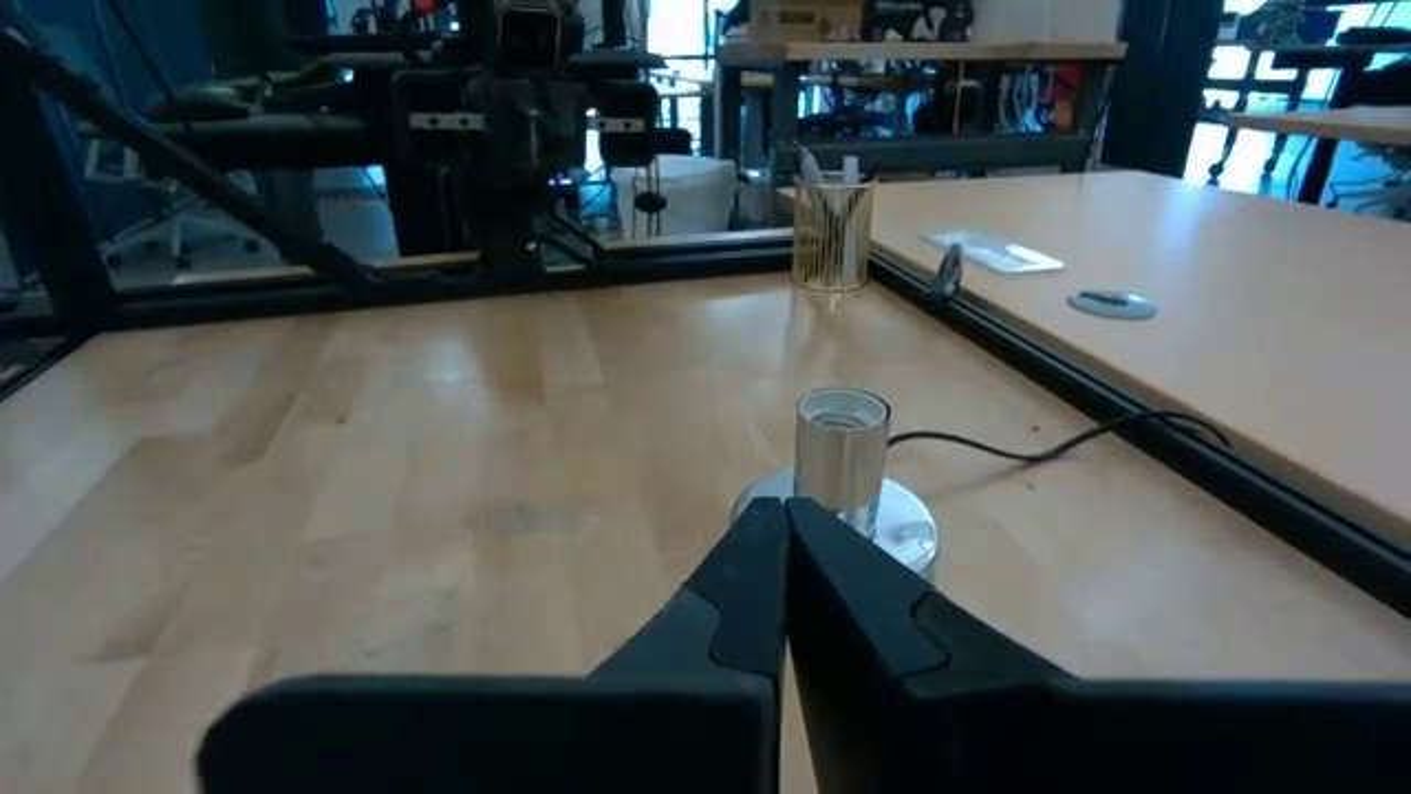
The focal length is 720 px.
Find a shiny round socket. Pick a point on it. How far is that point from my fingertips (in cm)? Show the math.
Where the fingertips would meet: pixel (783, 525), depth ≈ 10.9 cm
Shiny round socket: pixel (845, 415), depth ≈ 30.8 cm
Forward = object depth − fingertip depth = 30.8 − 10.9 = 19.9 cm
Right of the fingertips ≈ 4.6 cm
Down from the fingertips ≈ -1.3 cm
Straight-line distance = √(forward² + right² + down²) = √(19.9² + 4.6² + (-1.3)²) = 20.5 cm
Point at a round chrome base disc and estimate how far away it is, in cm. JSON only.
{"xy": [909, 532], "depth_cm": 33.4}
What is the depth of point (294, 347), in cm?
58.6
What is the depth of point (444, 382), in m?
0.522
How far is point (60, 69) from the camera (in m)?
0.549
